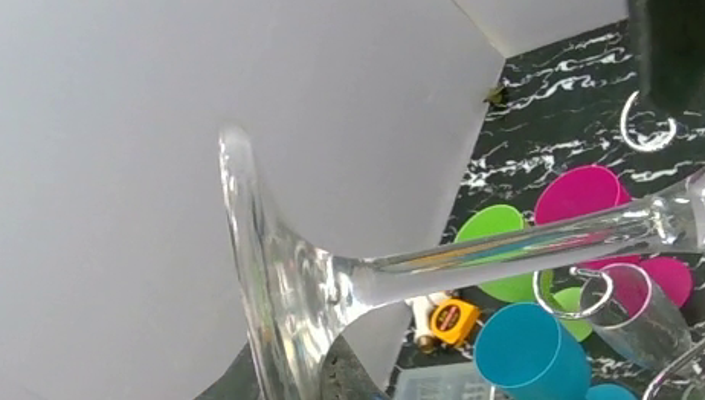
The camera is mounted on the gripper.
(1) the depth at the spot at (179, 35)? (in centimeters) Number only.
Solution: 76.1
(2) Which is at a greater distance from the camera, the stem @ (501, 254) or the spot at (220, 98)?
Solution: spot at (220, 98)
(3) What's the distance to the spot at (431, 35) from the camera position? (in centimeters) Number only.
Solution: 104.0
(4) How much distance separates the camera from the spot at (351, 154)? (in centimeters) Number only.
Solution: 90.7
